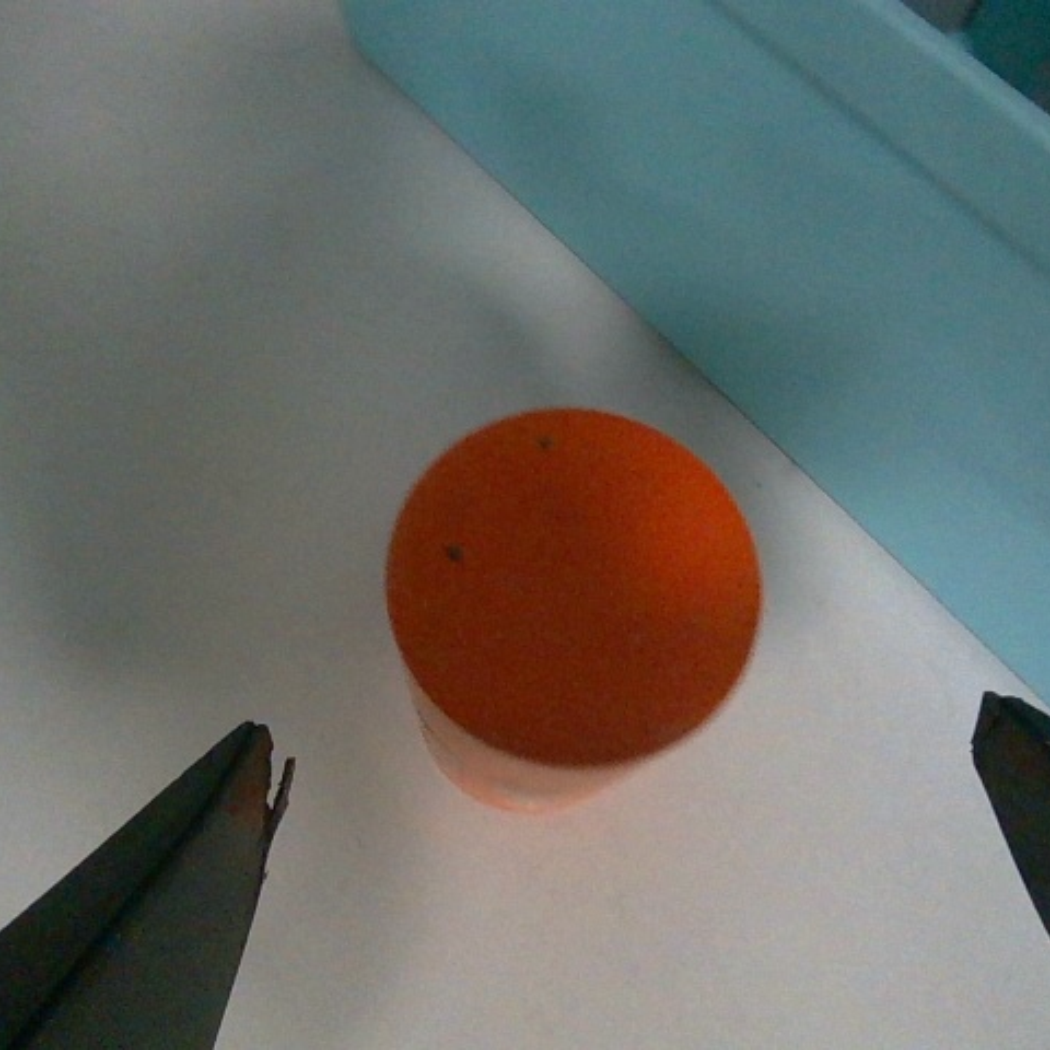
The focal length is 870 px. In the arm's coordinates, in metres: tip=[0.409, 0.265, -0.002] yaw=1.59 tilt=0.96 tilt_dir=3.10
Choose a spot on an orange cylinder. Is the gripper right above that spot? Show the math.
Orange cylinder: at (574, 585)
Going straight down, the gripper lands at: (587, 730)
Error right in the picture: about -0.002 m
Error up in the picture: about 0.017 m
Picture right, in the arm's axes = (cos(yaw), sin(yaw)) = (cos(1.59), sin(1.59)) = (-0.019, 1.000)
Picture up, in the arm's axes = (-sin(yaw), cos(yaw)) = (-1.000, -0.019)
Move = error right * picture right + error up * picture up = -0.002 * (-0.019, 1.000) + 0.017 * (-1.000, -0.019) = (-0.017, -0.002) m
Goal = tip + move = (0.409, 0.265) + (-0.017, -0.002) = (0.392, 0.263) m
Length of the move = sqrt((-0.017)^2 + (-0.002)^2) = 0.017 m
Lined up (within 0.02 m)? 0.017 < 0.02, so yes
